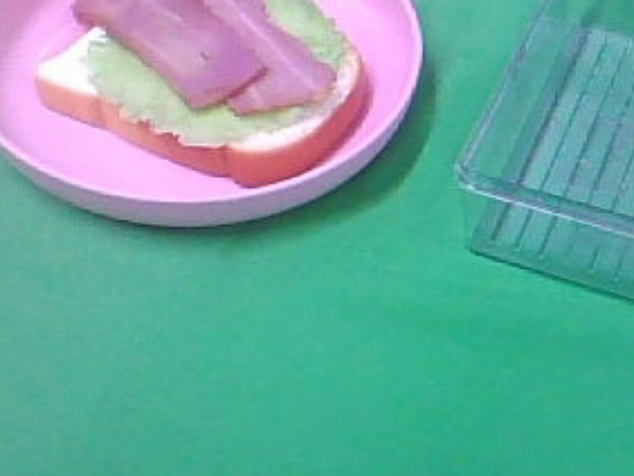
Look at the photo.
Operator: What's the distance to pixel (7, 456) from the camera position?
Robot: 41.4 cm
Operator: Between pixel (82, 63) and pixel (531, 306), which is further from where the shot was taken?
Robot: pixel (82, 63)
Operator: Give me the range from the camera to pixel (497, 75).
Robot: 55.8 cm
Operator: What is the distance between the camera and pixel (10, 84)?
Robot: 53.2 cm
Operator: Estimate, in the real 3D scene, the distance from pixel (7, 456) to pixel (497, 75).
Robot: 29.5 cm
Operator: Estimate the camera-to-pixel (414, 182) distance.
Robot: 50.3 cm
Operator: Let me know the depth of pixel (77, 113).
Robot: 52.4 cm
